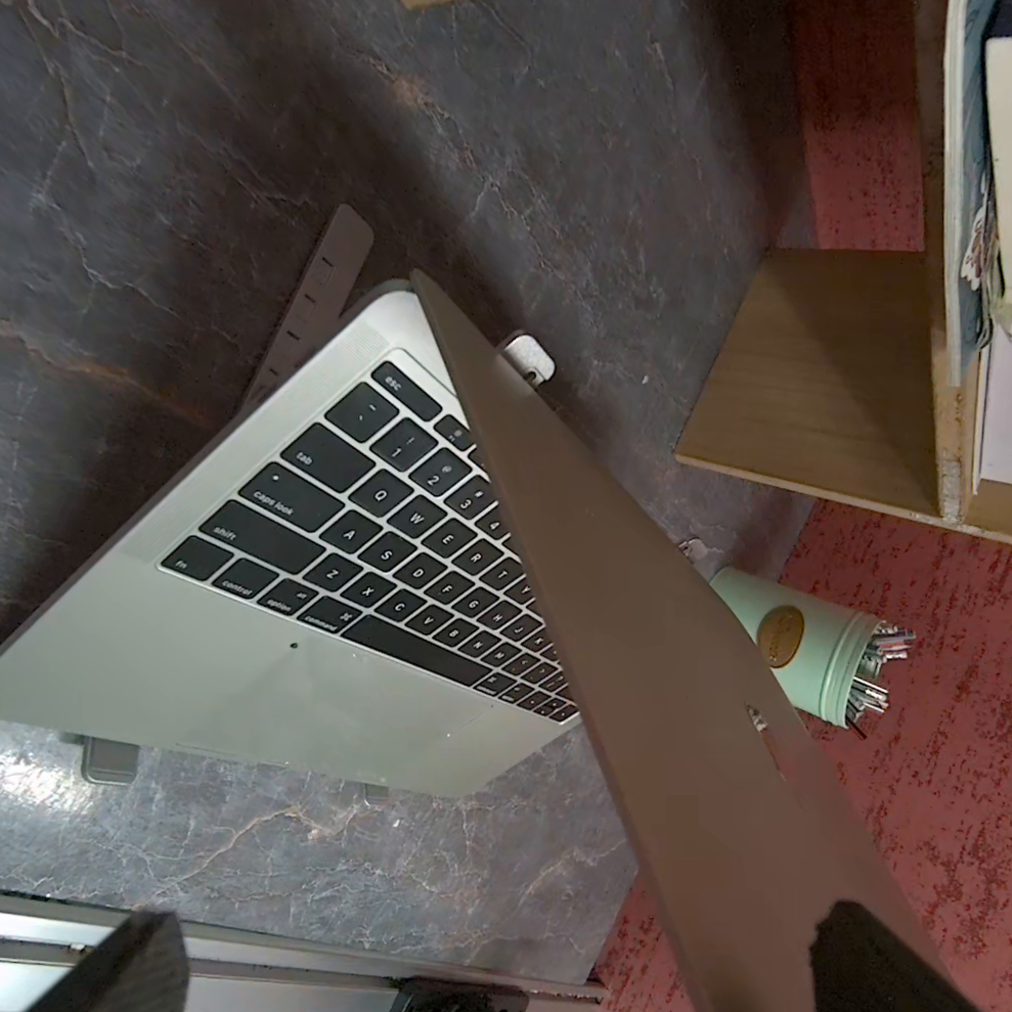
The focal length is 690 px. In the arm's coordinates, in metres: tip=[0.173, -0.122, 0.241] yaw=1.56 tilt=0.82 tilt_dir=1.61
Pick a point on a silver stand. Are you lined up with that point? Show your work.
Silver stand: pixel (333, 268)
Going straight down, the gripper lands at: (497, 937)
Offset right in the picture: about 0.138 m (as if seen from straight overhead; perspective puts the point's pixel left of the landing spot)
Offset up in the picture: about 0.064 m
Picture right, in the arm's axes = (cos(yaw), sin(yaw)) = (cos(1.56), sin(1.56)) = (0.011, 1.000)
Picture up, in the arm's axes = (-sin(yaw), cos(yaw)) = (-1.000, 0.011)
Move = offset right * picture right + offset up * picture up = 0.138 * (0.011, 1.000) + 0.064 * (-1.000, 0.011) = (-0.062, 0.139) m
Target = tip + move = (0.173, -0.122) + (-0.062, 0.139) = (0.111, 0.017) m
Length of the move = sqrt((-0.062)^2 + 0.139^2) = 0.152 m
Lined up (within 0.02 m)? 0.152 >= 0.02, so no
